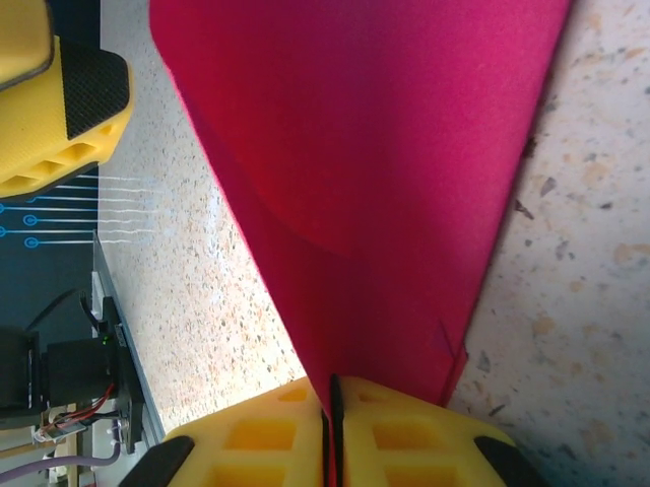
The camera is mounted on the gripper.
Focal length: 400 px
- lens-to-pink paper at pixel (376, 152) distance: 0.082m
- the spot at (626, 327) z distance from camera: 0.055m
- the spot at (413, 263) → the pink paper at pixel (376, 152) length: 0.024m
